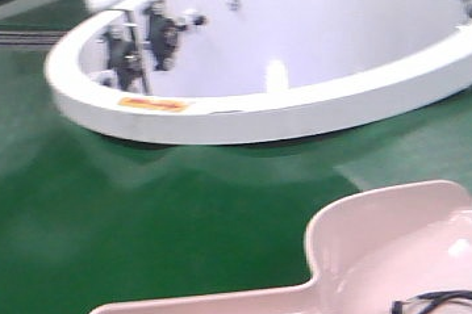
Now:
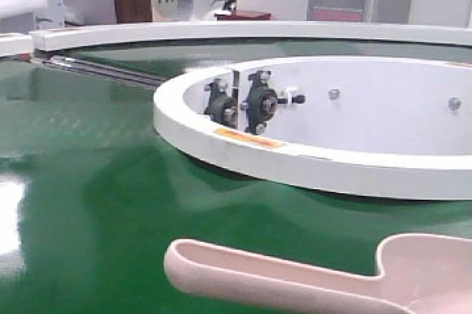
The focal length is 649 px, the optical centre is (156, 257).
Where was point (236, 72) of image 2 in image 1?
[128, 12]
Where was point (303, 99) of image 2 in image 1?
[204, 19]
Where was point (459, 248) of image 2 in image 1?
[390, 197]
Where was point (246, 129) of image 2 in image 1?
[155, 67]
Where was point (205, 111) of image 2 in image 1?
[108, 64]
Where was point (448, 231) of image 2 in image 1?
[378, 162]
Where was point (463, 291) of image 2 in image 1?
[403, 236]
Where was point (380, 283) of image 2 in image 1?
[316, 285]
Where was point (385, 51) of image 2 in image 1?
out of view
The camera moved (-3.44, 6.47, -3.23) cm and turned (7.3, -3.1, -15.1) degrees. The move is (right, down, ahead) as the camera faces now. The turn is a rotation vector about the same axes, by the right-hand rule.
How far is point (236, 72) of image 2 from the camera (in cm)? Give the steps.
Match in image 1: (128, 12)
Lens distortion: small
Corrected for the turn = (128, 12) rotated by (-7.3, 3.1, 15.1) degrees = (215, 107)
Disparity in y = 107 − 72 = 35 px
Pixels from centre = 107 − 257 = -150 px
Depth = (focal length × move down − pixels from centre × move ahead) / disparity = (649 × 6.47 − (-150) × (-3.23)) / 35 = (4199.03 − 484.5) / 35 = 3714.53 / 35 = 106.1 cm
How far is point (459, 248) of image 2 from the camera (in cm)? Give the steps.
Match in image 1: (390, 197)
Lens distortion: small
Corrected for the turn = (390, 197) rotated by (-7.3, 3.1, 15.1) degrees = (428, 348)
Disparity in y = 348 − 248 = 100 px
Pixels from centre = 348 − 257 = 91 px
Depth = (focal length × move down − pixels from centre × move ahead) / disparity = (649 × 6.47 − 91 × (-3.23)) / 100 = (4199.03 − (-293.93)) / 100 = 4492.96 / 100 = 44.9 cm
